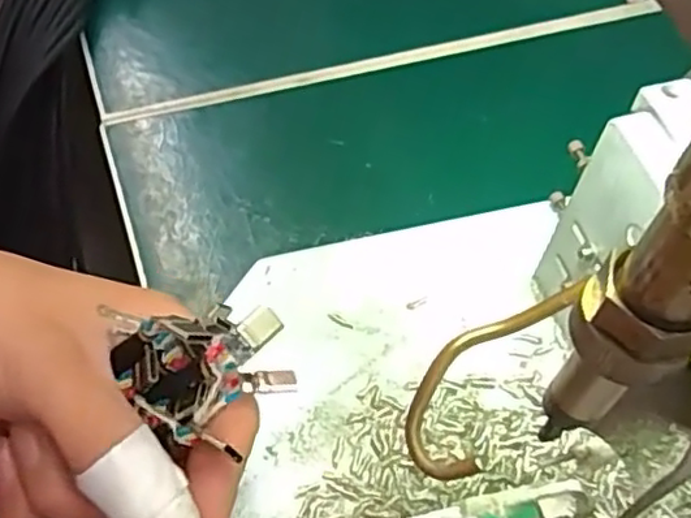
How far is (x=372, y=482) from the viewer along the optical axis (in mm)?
250

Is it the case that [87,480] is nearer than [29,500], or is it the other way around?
[87,480]

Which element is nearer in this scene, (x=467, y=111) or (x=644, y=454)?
(x=644, y=454)

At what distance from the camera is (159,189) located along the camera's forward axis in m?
0.329

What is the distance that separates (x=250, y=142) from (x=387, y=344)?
4.85 inches

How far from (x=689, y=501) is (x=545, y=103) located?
7.38 inches

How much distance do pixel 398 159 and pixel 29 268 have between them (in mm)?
180

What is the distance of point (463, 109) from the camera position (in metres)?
0.367

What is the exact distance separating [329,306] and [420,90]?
5.51 inches

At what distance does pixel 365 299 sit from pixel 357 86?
0.130m

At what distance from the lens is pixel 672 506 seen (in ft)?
0.833

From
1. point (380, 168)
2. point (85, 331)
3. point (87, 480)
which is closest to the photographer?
point (87, 480)

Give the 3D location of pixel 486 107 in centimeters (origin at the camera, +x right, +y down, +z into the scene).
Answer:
(6.6, -7.1, 36.9)

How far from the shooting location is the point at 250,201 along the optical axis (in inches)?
12.87

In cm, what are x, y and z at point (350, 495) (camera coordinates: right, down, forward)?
(0.2, 7.5, 24.7)

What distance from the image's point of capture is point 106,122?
0.345m

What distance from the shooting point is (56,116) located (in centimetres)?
36.6

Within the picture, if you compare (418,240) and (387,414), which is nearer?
(387,414)

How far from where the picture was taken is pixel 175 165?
13.20 inches

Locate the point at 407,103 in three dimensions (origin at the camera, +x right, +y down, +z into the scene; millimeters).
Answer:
(29, -73, 370)

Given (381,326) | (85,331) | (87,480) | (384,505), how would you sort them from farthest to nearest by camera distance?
(381,326), (384,505), (85,331), (87,480)

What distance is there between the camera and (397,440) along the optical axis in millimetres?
258

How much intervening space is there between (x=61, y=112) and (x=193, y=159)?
0.255 ft
